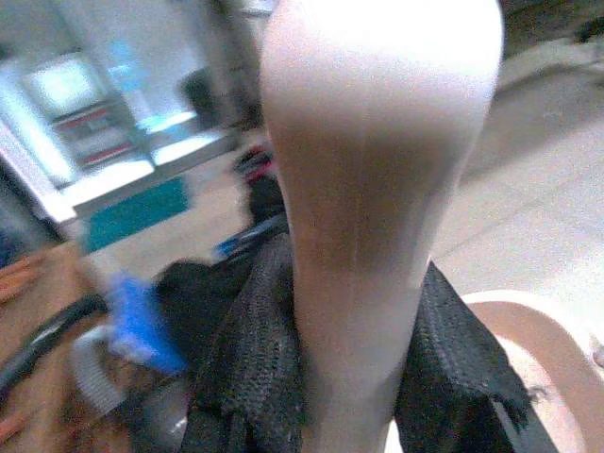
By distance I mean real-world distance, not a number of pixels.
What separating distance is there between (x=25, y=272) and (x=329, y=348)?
92.2 centimetres

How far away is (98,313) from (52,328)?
138 mm

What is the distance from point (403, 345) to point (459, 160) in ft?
0.100

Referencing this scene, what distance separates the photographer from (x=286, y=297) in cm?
6.6

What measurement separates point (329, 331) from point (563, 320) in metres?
0.482

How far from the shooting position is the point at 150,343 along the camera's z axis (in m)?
0.709

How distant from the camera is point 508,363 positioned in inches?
2.36

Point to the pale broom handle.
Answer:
[374,188]

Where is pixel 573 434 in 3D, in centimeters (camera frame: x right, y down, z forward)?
(29.7, 22.6, 42.4)

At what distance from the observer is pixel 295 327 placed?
0.064 metres

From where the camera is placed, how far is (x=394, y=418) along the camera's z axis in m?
0.077

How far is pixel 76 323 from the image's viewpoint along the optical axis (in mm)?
685

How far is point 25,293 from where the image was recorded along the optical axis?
0.754 metres

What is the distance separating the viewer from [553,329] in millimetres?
441

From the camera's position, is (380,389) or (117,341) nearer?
(380,389)

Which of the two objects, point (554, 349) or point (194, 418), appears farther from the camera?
point (554, 349)

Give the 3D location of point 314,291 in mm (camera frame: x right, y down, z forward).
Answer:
(2, 9, 58)

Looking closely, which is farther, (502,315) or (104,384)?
(104,384)
